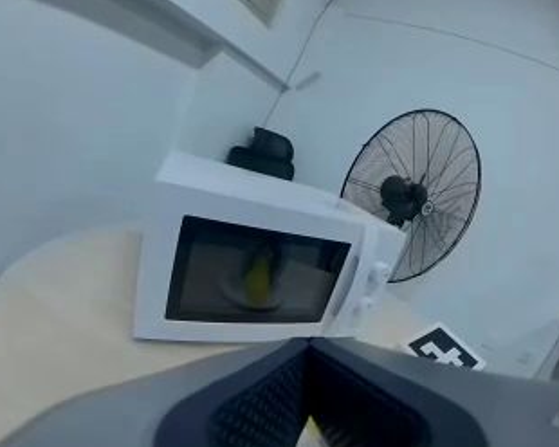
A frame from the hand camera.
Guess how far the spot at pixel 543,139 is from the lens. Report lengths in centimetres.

107.1 centimeters.

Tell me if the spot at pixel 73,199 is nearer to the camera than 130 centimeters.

Yes.

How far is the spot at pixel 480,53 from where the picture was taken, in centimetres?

118.5 centimeters.

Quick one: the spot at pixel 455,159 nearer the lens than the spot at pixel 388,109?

Yes.

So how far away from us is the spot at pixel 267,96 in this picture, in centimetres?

161.7 centimeters.

